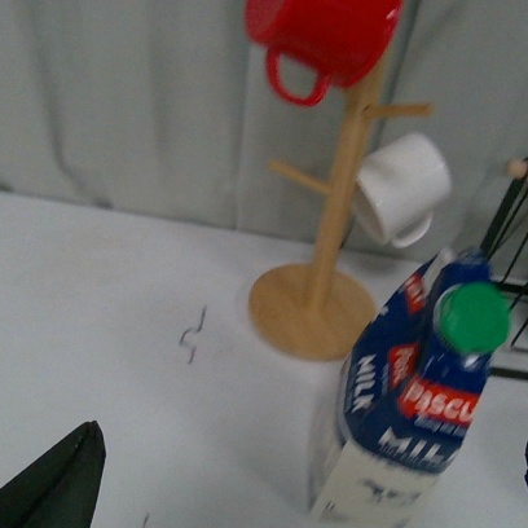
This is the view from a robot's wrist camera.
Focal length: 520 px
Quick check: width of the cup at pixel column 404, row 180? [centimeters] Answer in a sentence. To fit around the cup at pixel column 404, row 180, the fingers should spread 8.8 centimetres.
